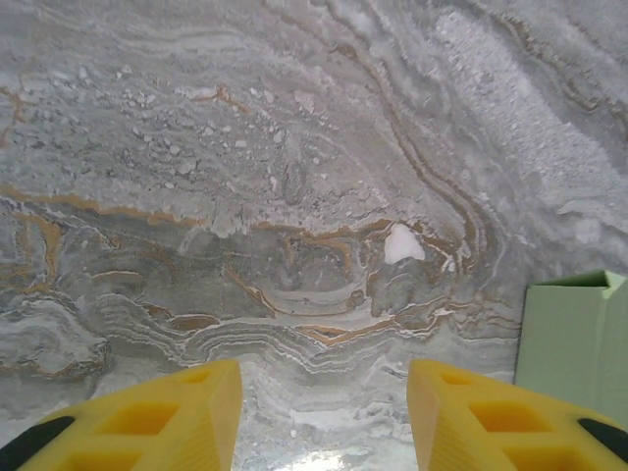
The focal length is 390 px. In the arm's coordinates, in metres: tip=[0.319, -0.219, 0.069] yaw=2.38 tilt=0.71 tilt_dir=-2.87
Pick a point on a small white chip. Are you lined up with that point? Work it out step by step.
Small white chip: pixel (400, 243)
Where the gripper would land if lowered straight down: (262, 350)
Gap right in the picture ≈ 0.063 m
Gap up in the picture ≈ 0.043 m
Picture right, in the arm's axes = (cos(yaw), sin(yaw)) = (cos(2.38), sin(2.38)) = (-0.724, 0.690)
Picture up, in the arm's axes = (-sin(yaw), cos(yaw)) = (-0.690, -0.724)
Move = gap right * picture right + gap up * picture up = 0.063 * (-0.724, 0.690) + 0.043 * (-0.690, -0.724) = (-0.075, 0.012) m
Target = tip + move = (0.319, -0.219) + (-0.075, 0.012) = (0.244, -0.207) m
Distance to move = sqrt((-0.075)^2 + 0.012^2) = 0.076 m
Lined up (within 0.02 m)? 0.076 >= 0.02, so no
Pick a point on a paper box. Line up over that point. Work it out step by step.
Paper box: pixel (573, 340)
Where the gripper would land if lowered straight down: (262, 350)
Gap right in the picture ≈ 0.132 m
Gap up in the picture ≈ 0.000 m
Picture right, in the arm's axes = (cos(yaw), sin(yaw)) = (cos(2.38), sin(2.38)) = (-0.724, 0.690)
Picture up, in the arm's axes = (-sin(yaw), cos(yaw)) = (-0.690, -0.724)
Move = gap right * picture right + gap up * picture up = 0.132 * (-0.724, 0.690) + 0.000 * (-0.690, -0.724) = (-0.096, 0.091) m
Target = tip + move = (0.319, -0.219) + (-0.096, 0.091) = (0.223, -0.128) m
Distance to move = sqrt((-0.096)^2 + 0.091^2) = 0.132 m
Lined up before moving (within 0.02 m)? 0.132 >= 0.02, so no
